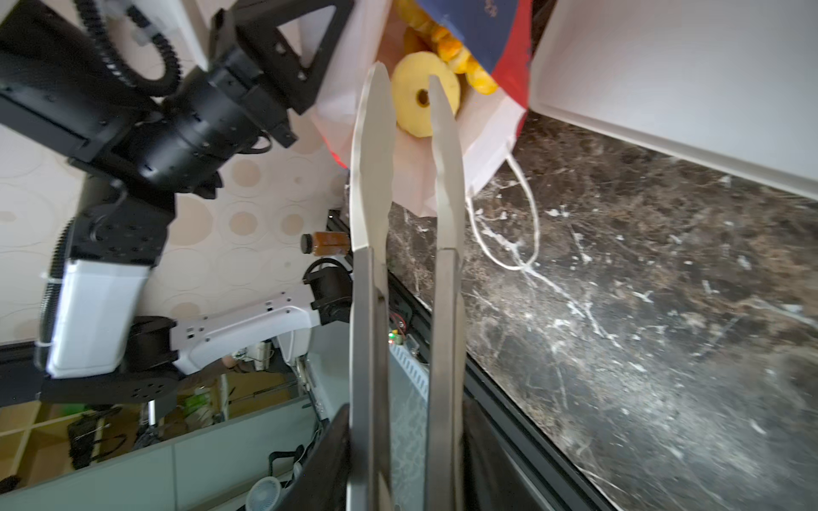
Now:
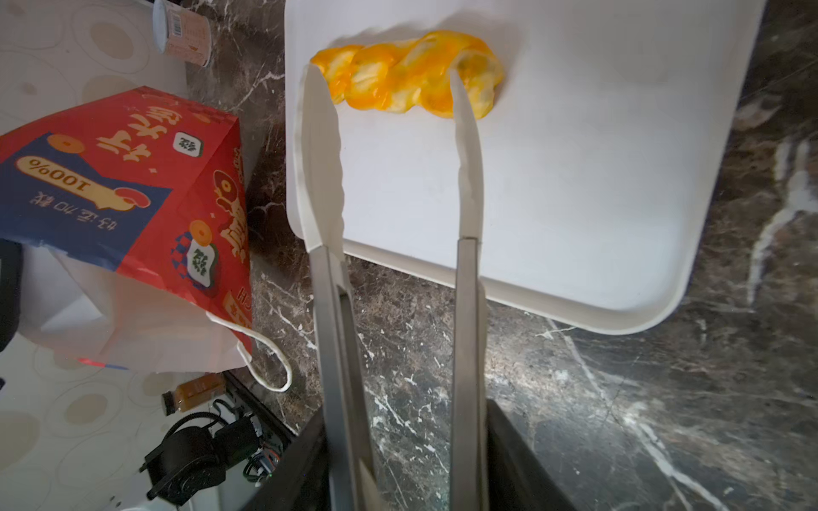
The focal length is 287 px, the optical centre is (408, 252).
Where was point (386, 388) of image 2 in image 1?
[594, 295]
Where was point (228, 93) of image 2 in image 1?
out of view
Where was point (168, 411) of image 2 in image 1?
[306, 250]
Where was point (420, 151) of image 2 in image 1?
out of view
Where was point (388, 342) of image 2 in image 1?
[625, 250]
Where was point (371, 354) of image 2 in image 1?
[587, 258]
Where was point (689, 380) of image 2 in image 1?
out of view
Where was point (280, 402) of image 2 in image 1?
[417, 277]
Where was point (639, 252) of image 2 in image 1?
out of view
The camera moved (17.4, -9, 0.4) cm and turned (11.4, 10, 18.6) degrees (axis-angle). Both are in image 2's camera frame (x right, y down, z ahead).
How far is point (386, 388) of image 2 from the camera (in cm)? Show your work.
Match in image 1: (594, 295)
Lens distortion: small, but non-square pixels can throw off triangulation
Depth by eye ≈ 30.8 cm
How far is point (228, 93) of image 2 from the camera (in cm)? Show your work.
Match in image 1: out of view, so can't triangulate
Depth by eye ≈ 47.3 cm
